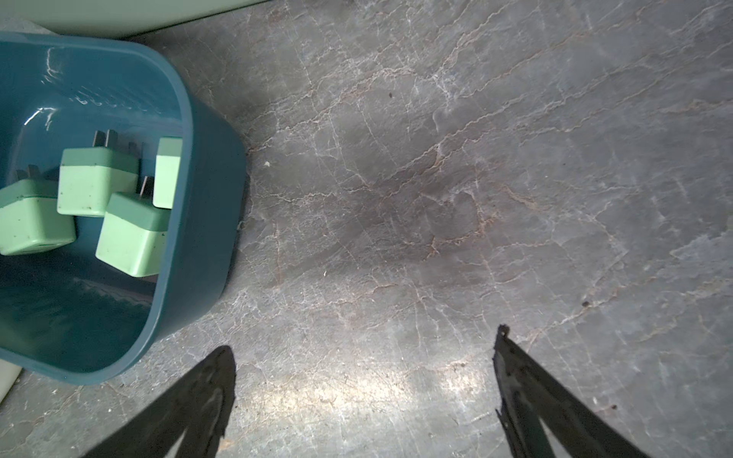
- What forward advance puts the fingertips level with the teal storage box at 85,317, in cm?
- 6.9cm
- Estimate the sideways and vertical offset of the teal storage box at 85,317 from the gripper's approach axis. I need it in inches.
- 7.7in to the left and 1.8in down
